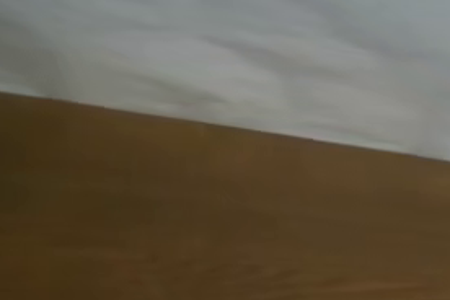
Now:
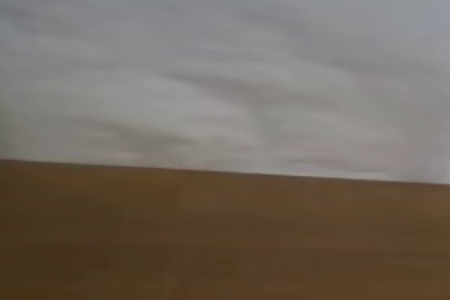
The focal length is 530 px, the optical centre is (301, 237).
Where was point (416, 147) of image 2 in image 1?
[427, 125]
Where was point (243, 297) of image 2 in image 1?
[260, 258]
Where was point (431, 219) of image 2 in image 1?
[428, 196]
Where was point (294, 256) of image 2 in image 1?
[305, 223]
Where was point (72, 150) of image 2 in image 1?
[117, 98]
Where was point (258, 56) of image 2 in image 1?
[293, 31]
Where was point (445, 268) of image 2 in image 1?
[432, 246]
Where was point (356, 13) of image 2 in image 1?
[387, 1]
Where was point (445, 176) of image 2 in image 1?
out of view
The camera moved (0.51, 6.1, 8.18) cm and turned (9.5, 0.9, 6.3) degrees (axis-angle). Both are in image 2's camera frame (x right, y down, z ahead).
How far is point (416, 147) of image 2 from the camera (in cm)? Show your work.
Match in image 1: (427, 125)
Lens distortion: small
With the camera's turn undone = (427, 125) rotated by (-9.5, -0.9, -6.3) degrees = (408, 202)
Parallax in y = 202 - 147 = 55 px
Pixels from centre = 202 - 237 = -35 px
Depth = (focal length * move down - pixels from centre * move ahead) / parallax = (530 * 6.1 - (-35) * 8.18) / 55 = (3233 - (-286.3)) / 55 = 3519.3 / 55 = 64.0 cm
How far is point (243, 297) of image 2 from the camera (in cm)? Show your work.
Match in image 1: (260, 258)
Lens distortion: small
With the camera's turn undone = (260, 258) rotated by (-9.5, -0.9, -6.3) degrees = (258, 352)
Parallax in y = 352 - 297 = 55 px
Pixels from centre = 352 - 237 = 115 px
Depth = (focal length * move down - pixels from centre * move ahead) / parallax = (530 * 6.1 - 115 * 8.18) / 55 = (3233 - 940.7) / 55 = 2292.3 / 55 = 41.7 cm
